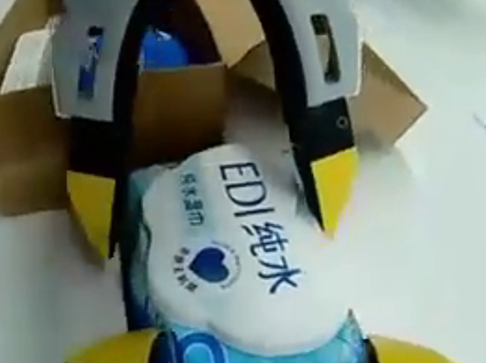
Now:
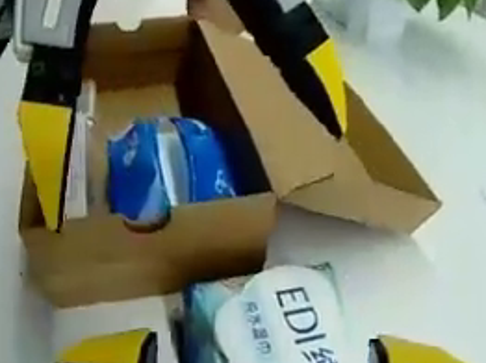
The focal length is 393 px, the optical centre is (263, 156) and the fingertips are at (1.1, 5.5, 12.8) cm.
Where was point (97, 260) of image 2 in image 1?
[39, 143]
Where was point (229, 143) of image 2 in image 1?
[190, 41]
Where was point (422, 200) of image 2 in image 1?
[403, 99]
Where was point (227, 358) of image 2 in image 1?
[150, 231]
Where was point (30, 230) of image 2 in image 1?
out of view
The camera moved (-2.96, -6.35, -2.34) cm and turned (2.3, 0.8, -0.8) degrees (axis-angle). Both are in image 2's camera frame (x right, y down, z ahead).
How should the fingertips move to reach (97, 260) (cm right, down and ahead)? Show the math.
Match in image 1: (39, 143)
Lens distortion: too large to triangulate
Depth: about 21.4 cm
Right of the camera: about -9.9 cm
Down from the camera: about 6.2 cm
From the fingertips = (right, down, depth) - fingertips = (-9.9, 6.2, 21.4) - (1.1, 5.5, 12.8) = (-11.0, 0.7, 8.6) cm
Is that point where the fingertips would close? no
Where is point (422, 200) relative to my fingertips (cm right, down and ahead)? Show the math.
Match in image 1: (403, 99)
Lens distortion: too large to triangulate
Depth: about 27.9 cm
Right of the camera: about 12.0 cm
Down from the camera: about 3.4 cm
From the fingertips = (right, down, depth) - fingertips = (12.0, 3.4, 27.9) - (1.1, 5.5, 12.8) = (10.9, -2.1, 15.1) cm
Is that point where the fingertips would close? no
